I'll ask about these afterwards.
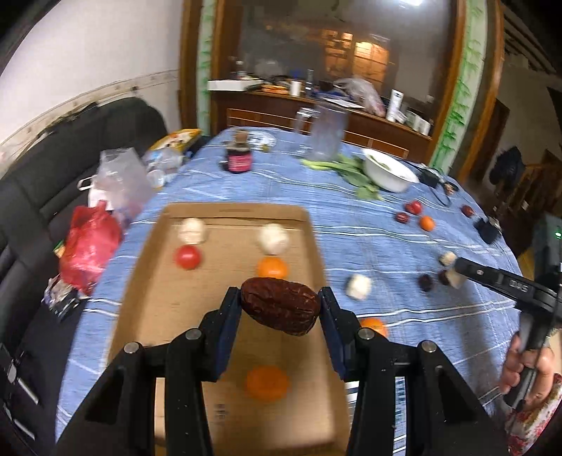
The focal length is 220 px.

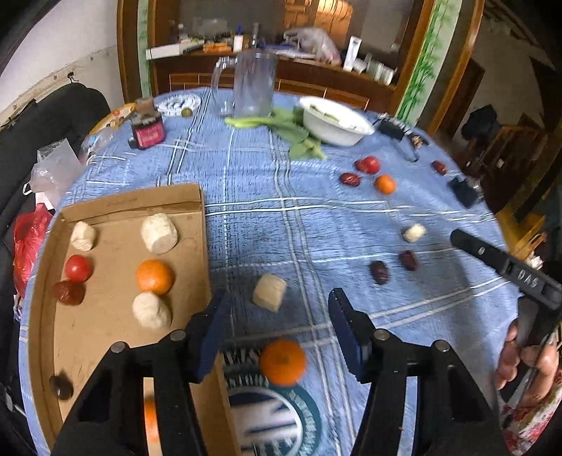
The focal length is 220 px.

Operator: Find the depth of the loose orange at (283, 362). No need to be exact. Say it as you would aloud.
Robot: five inches
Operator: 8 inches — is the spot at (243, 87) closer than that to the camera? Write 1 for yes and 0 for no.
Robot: 0
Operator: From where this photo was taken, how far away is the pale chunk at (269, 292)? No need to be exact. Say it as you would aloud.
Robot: seven inches
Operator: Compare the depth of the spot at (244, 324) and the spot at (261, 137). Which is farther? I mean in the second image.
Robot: the spot at (261, 137)
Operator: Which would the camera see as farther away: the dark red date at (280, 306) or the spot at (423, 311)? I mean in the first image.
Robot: the spot at (423, 311)
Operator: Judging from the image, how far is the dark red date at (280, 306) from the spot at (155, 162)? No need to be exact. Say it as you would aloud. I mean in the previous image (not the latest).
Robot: thirty-seven inches
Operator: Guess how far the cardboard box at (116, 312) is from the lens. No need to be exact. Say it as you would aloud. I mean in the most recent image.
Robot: six inches
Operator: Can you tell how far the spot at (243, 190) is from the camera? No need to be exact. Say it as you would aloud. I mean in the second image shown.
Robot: ten inches
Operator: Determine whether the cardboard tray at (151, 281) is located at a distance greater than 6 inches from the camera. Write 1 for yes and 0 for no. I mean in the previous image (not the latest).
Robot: 1
